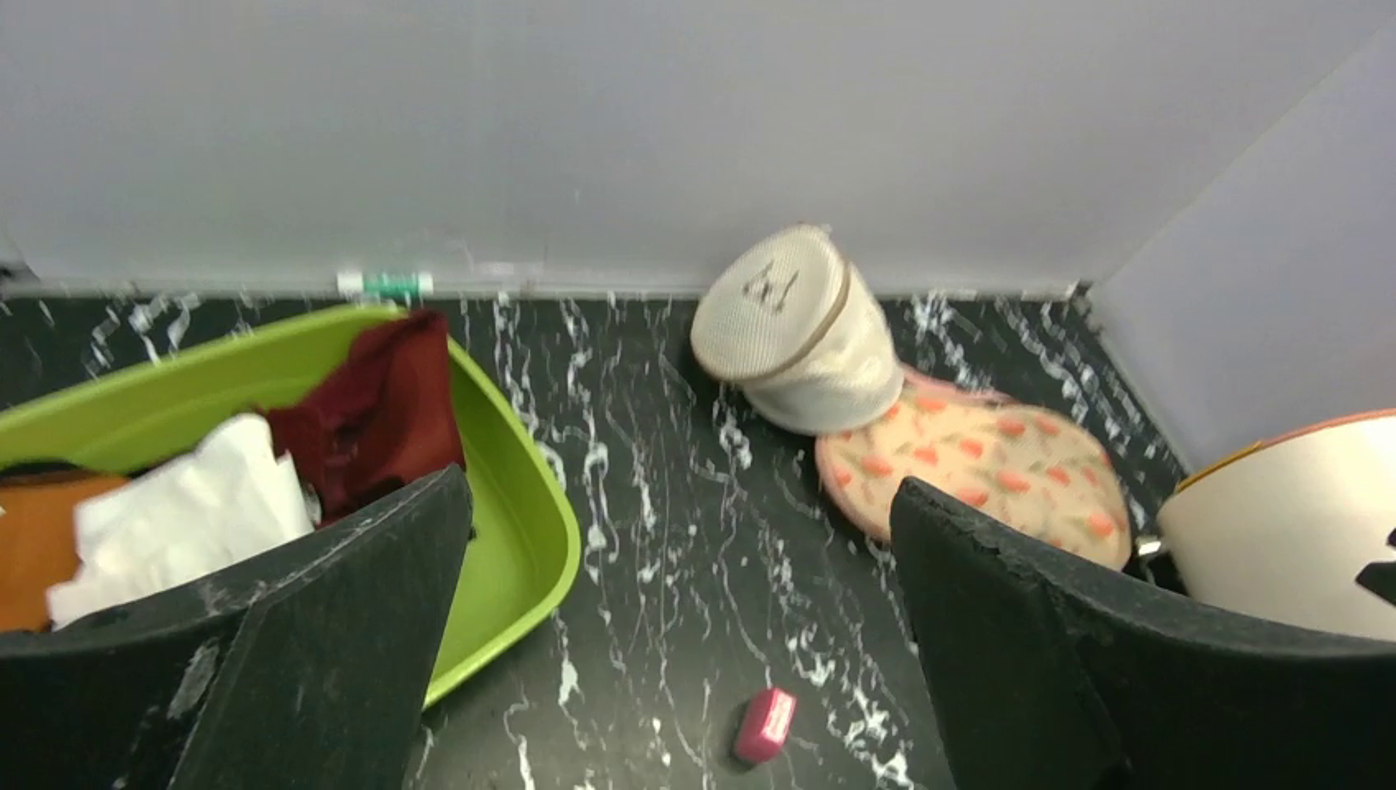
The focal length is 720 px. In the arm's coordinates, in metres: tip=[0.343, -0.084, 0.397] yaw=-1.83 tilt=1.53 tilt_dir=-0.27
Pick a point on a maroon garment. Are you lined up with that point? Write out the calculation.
Maroon garment: at (366, 435)
Where the gripper would land if lowered straight down: (507, 786)
Gap right in the picture ≈ -0.131 m
Gap up in the picture ≈ 0.193 m
Picture right, in the arm's axes = (cos(yaw), sin(yaw)) = (cos(-1.83), sin(-1.83)) = (-0.256, -0.967)
Picture up, in the arm's axes = (-sin(yaw), cos(yaw)) = (0.967, -0.256)
Move = gap right × picture right + gap up × picture up = -0.131 × (-0.256, -0.967) + 0.193 × (0.967, -0.256) = (0.220, 0.077) m
Target = tip + move = (0.343, -0.084) + (0.220, 0.077) = (0.563, -0.007) m
Distance to move = √(0.220² + 0.077²) = 0.233 m
Lined up (within 0.02 m)? 0.233 ≥ 0.02, so no
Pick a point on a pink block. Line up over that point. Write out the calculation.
Pink block: at (767, 716)
Where the gripper would land if lowered straight down: (507, 786)
Gap right in the picture ≈ 0.156 m
Gap up in the picture ≈ 0.041 m
Picture right, in the arm's axes = (cos(yaw), sin(yaw)) = (cos(-1.83), sin(-1.83)) = (-0.256, -0.967)
Picture up, in the arm's axes = (-sin(yaw), cos(yaw)) = (0.967, -0.256)
Move = gap right × picture right + gap up × picture up = 0.156 × (-0.256, -0.967) + 0.041 × (0.967, -0.256) = (0.000, -0.161) m
Target = tip + move = (0.343, -0.084) + (0.000, -0.161) = (0.343, -0.245) m
Distance to move = √(0.000² + (-0.161)²) = 0.161 m
Lined up before the move (within 0.02 m)? 0.161 ≥ 0.02, so no
